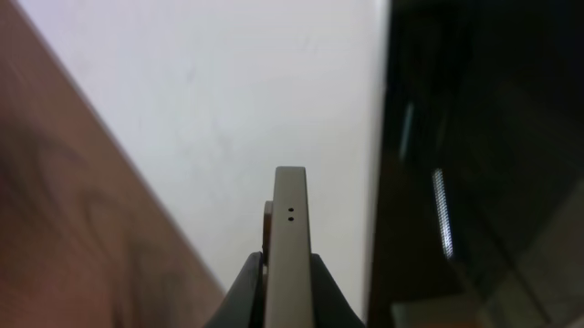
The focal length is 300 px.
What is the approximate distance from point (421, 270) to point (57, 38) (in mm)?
1015

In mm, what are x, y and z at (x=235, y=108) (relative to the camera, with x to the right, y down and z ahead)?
(-78, -74, 395)

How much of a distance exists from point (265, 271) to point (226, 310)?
0.022 meters

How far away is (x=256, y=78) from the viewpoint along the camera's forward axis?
36.7cm

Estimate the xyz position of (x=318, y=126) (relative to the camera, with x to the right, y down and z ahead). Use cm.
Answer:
(3.5, -5.5, 42.4)

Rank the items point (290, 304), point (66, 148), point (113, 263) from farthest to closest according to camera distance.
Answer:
point (113, 263), point (66, 148), point (290, 304)

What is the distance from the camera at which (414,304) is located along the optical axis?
3.568 feet

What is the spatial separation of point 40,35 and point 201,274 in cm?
50.6

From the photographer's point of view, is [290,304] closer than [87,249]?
Yes

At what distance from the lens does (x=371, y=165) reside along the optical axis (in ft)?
1.619

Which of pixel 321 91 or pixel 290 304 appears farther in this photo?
pixel 321 91

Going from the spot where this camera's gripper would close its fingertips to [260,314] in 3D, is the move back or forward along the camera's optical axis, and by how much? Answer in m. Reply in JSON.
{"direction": "back", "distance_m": 0.027}

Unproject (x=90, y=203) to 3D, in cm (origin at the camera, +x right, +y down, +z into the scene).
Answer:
(-24.3, 4.7, 35.1)

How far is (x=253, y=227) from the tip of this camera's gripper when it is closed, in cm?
50.2

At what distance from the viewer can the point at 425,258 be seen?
34.88 inches

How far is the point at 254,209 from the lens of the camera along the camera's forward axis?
1.778ft

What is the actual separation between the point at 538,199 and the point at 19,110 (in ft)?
3.479

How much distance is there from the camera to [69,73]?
13.57 inches

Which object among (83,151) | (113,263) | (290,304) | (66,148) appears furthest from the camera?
(113,263)

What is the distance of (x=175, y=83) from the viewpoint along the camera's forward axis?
36.3 centimetres

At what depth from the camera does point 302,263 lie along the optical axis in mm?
79

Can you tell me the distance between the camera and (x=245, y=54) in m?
0.345

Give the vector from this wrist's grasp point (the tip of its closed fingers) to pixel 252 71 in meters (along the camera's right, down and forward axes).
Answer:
(-0.050, -0.147, 0.265)

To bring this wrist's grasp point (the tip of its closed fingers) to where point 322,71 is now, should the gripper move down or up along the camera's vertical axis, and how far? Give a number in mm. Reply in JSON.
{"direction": "up", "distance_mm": 149}

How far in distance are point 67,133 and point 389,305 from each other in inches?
42.56

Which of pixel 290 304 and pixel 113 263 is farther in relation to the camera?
pixel 113 263

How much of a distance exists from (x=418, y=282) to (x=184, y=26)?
101.4 cm
